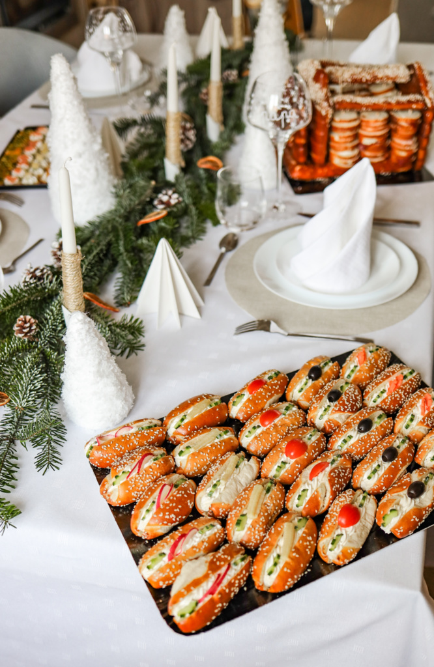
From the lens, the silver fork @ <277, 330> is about 1.39 metres away.
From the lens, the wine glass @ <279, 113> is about 1.60 metres away.
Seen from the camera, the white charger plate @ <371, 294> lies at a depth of 1.45 metres.
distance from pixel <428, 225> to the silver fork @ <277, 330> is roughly 0.43 metres
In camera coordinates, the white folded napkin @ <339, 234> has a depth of 1.43 metres.
